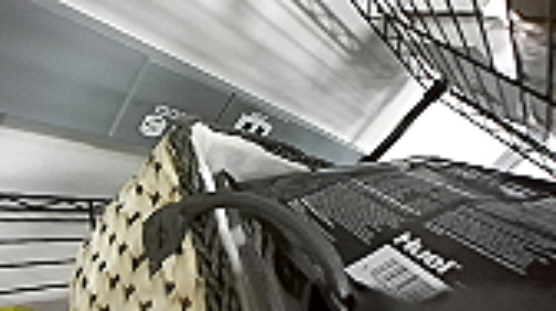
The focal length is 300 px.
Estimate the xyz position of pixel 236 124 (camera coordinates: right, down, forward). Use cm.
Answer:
(-5.9, -6.3, 46.9)

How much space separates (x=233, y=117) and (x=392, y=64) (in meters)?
0.395

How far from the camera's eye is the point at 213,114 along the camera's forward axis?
0.437 meters

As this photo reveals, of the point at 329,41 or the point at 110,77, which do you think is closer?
the point at 110,77

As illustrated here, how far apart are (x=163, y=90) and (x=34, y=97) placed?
132 mm

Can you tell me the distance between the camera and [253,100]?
473mm

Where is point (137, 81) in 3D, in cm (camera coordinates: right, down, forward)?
(-16.3, -9.9, 35.3)

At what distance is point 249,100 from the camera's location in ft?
1.513

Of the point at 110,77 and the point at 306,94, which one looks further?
the point at 306,94

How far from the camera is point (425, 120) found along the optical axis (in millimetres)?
837

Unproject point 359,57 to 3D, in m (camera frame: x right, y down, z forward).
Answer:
(0.166, -0.208, 0.580)

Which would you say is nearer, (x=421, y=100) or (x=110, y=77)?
(x=110, y=77)

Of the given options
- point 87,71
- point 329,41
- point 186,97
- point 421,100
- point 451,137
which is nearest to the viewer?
point 87,71

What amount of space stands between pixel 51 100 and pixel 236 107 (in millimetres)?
227

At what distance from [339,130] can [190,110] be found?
400 millimetres

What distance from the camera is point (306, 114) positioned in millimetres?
611

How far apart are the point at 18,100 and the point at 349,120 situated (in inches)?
23.41

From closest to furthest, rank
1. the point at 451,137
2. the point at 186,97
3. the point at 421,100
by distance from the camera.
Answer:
1. the point at 186,97
2. the point at 421,100
3. the point at 451,137

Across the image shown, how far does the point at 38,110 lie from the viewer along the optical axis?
322mm

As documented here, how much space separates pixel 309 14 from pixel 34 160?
1.463ft

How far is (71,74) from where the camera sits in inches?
12.39

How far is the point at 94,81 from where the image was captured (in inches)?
13.00

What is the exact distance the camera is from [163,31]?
37.3cm
